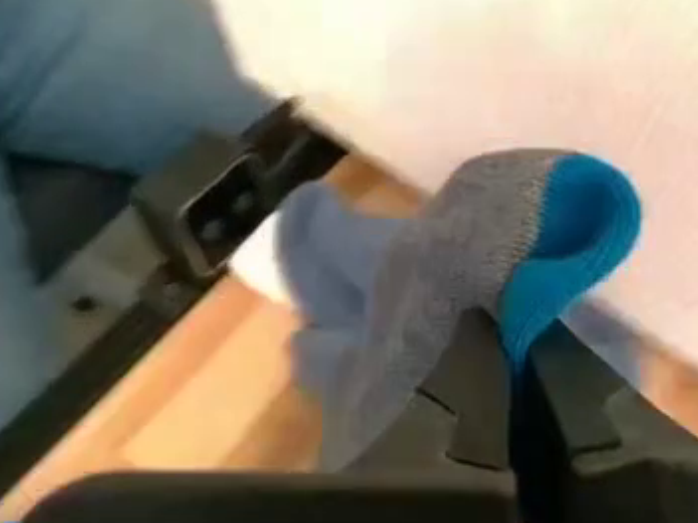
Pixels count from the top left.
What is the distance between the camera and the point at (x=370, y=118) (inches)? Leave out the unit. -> 10.9
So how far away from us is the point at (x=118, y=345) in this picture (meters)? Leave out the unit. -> 0.276
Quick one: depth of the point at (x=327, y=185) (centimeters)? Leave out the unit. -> 29.4
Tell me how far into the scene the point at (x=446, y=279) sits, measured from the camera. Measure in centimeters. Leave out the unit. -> 11.5
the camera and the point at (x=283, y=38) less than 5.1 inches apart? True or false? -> false
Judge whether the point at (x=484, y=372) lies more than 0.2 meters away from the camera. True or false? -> false
